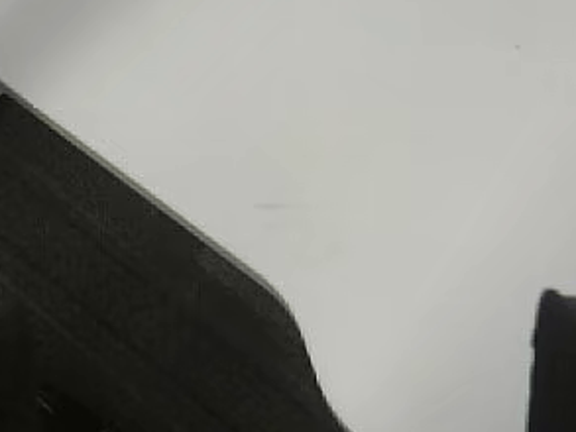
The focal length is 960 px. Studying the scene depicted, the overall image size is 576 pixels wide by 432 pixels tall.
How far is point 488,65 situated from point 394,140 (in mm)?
50

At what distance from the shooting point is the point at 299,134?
0.374 metres

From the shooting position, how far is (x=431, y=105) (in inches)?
14.70

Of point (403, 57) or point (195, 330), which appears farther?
point (195, 330)

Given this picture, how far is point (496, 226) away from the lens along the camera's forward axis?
35.2 cm

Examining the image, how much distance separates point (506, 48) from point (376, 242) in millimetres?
97

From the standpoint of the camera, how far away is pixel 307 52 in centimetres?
38.7

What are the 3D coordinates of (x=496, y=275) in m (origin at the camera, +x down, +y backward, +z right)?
(0.021, -0.345, 0.074)

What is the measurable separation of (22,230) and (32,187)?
60mm

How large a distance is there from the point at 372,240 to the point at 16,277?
0.939 m

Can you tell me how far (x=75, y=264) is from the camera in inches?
47.74

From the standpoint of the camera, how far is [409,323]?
1.119 feet

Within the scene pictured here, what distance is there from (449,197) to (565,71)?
0.232 ft

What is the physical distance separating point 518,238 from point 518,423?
6.6cm

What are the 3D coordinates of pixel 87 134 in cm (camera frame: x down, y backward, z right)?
(-3.2, -38.1, -7.9)

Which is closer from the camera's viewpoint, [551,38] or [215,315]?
[551,38]

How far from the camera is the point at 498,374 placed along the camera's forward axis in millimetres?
331

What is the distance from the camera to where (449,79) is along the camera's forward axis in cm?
37.7

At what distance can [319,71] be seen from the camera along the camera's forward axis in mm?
383

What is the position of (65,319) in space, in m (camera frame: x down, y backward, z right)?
(0.126, -1.188, -0.271)

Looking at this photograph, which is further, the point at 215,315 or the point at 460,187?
the point at 215,315
